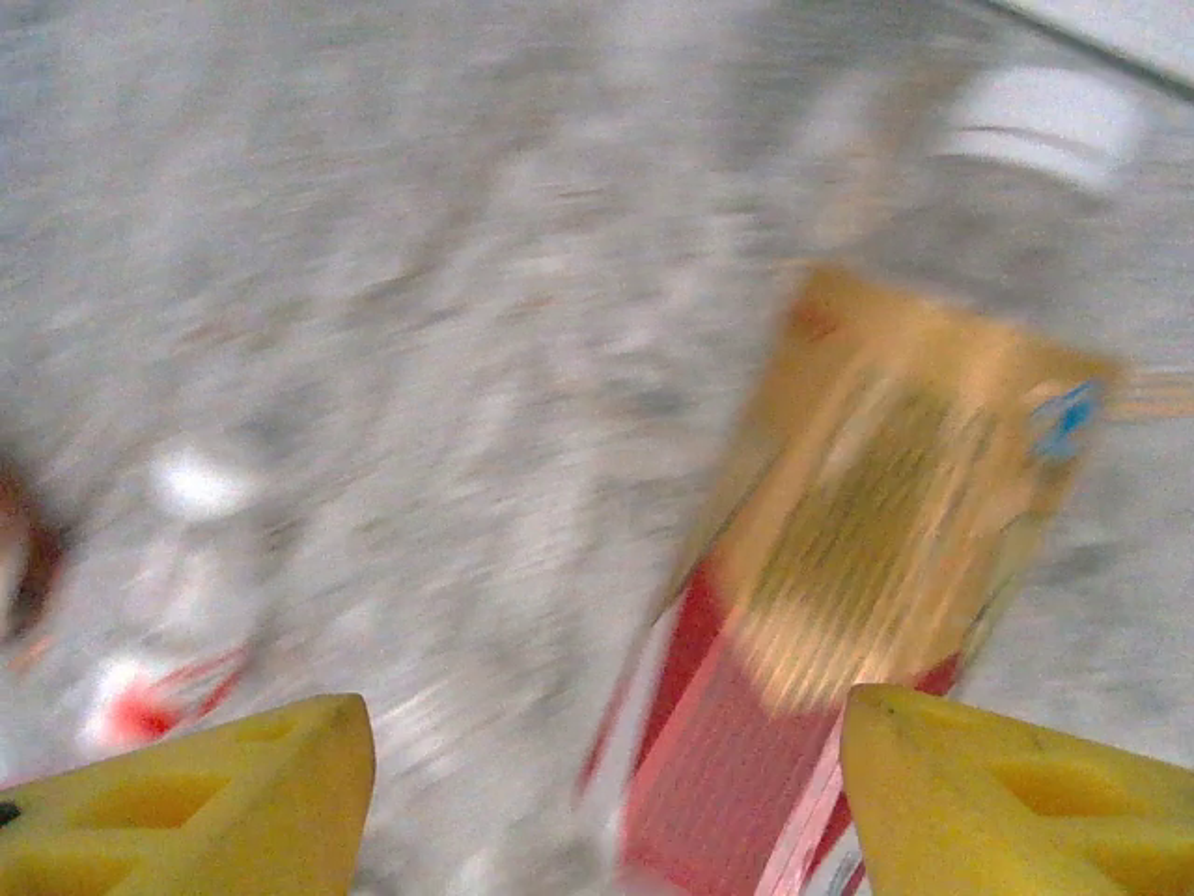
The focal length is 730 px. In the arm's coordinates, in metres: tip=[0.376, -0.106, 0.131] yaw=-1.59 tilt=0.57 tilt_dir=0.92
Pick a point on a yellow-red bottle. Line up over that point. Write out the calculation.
Yellow-red bottle: pixel (875, 542)
Going straight down, the gripper lands at: (738, 595)
Error right in the picture ~ 0.025 m
Error up in the picture ~ 0.012 m
Picture right, in the arm's axes = (cos(yaw), sin(yaw)) = (cos(-1.59), sin(-1.59)) = (-0.019, -1.000)
Picture up, in the arm's axes = (-sin(yaw), cos(yaw)) = (1.000, -0.019)
Move = error right * picture right + error up * picture up = 0.025 * (-0.019, -1.000) + 0.012 * (1.000, -0.019) = (0.012, -0.025) m
Target = tip + move = (0.376, -0.106) + (0.012, -0.025) = (0.388, -0.131) m
Length of the move = sqrt(0.012**2 + (-0.025)**2) = 0.028 m
Lined up before the move (within 0.02 m)? 0.028 >= 0.02, so no
